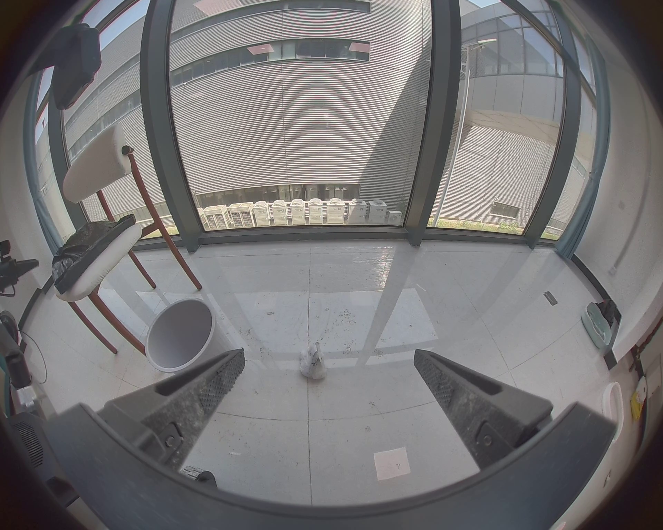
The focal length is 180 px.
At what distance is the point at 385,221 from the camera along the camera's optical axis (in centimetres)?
112.4

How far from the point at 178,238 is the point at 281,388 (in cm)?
121.4

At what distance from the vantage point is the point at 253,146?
0.79m

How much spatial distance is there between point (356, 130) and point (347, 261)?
0.69 metres

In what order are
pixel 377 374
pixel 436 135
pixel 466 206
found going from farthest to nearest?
1. pixel 466 206
2. pixel 436 135
3. pixel 377 374

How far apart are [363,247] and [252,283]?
2.118 ft

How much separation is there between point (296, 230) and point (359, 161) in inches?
21.26

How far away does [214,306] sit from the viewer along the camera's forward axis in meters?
0.71

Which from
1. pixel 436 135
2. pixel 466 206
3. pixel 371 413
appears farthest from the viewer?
pixel 466 206

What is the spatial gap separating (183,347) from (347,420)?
572 millimetres

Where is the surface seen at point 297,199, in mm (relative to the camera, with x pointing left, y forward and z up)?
(187, 1007, 395)

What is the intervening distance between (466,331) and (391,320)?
1.114 feet

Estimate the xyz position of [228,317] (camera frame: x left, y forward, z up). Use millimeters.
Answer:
(424, 674, -211)

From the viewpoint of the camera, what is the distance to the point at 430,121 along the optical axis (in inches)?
26.88

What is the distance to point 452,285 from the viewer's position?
80.6 centimetres

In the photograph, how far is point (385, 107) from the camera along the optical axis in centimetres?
68.9

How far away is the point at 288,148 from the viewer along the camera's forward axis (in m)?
0.81

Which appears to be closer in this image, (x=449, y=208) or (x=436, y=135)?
(x=436, y=135)

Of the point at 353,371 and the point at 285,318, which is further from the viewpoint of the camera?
the point at 285,318

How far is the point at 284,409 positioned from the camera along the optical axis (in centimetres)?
43.9

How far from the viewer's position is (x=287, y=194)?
981 millimetres

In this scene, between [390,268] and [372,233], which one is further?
[372,233]

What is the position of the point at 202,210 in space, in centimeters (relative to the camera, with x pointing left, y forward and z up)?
(82.7, 98.7, 37.0)
